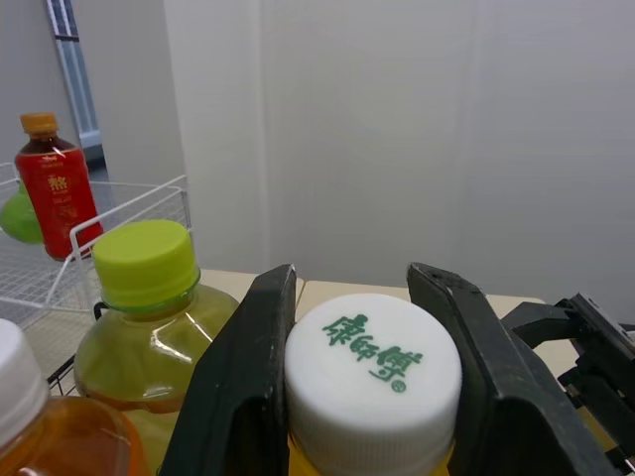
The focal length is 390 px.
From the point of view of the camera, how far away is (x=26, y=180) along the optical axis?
379mm

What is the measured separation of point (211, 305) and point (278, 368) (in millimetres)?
81

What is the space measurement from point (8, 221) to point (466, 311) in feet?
1.726

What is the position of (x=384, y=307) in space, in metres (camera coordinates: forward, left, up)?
(0.077, -0.013, -0.014)

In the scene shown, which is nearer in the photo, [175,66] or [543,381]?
[543,381]

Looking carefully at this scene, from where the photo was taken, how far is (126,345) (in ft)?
0.412

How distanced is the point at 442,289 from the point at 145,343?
0.096 meters

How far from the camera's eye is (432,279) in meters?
0.083

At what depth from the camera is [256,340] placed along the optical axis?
6.6 cm

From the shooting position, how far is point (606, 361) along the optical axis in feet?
0.561

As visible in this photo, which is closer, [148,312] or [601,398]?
[148,312]

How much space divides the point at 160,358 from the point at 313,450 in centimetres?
7.9

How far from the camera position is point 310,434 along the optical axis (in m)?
0.063

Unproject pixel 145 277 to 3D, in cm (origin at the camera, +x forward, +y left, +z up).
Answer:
(11.1, 5.0, -1.1)

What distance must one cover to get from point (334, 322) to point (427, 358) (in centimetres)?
1.8

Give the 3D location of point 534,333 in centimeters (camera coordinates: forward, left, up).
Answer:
(17.0, -9.4, -4.2)

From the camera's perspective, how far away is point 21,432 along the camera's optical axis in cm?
9.4

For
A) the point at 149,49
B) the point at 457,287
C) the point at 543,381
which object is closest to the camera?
the point at 543,381

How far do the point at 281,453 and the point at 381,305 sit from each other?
32 mm

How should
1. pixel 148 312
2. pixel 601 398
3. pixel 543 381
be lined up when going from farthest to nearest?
1. pixel 601 398
2. pixel 148 312
3. pixel 543 381

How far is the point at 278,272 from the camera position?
0.089 metres

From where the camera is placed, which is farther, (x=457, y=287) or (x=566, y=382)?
(x=566, y=382)

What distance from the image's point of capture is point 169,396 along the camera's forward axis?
123mm
